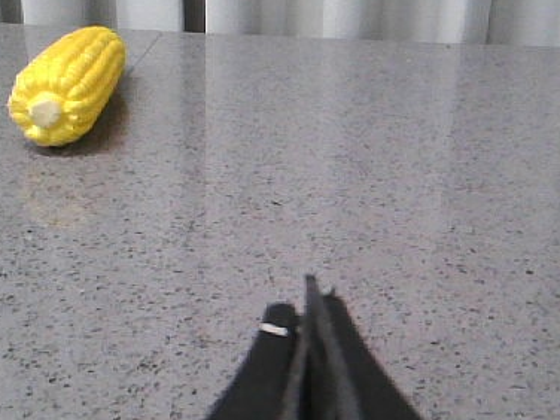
Input: Please report the distance between the lens and the point at x=72, y=213.
Output: 35.8 cm
Input: Estimate depth: the point at x=194, y=118.
Output: 48.2 cm
Input: Is the point at x=243, y=169 more distant from the camera than 70 cm?
Output: No
Input: Which has the lower depth value, the point at x=329, y=109 or the point at x=231, y=21?
Output: The point at x=329, y=109
Input: When you look at this photo, can you tell me which of the two, the point at x=446, y=240 or the point at x=520, y=340, is positioned farther away from the camera that took it?
Output: The point at x=446, y=240
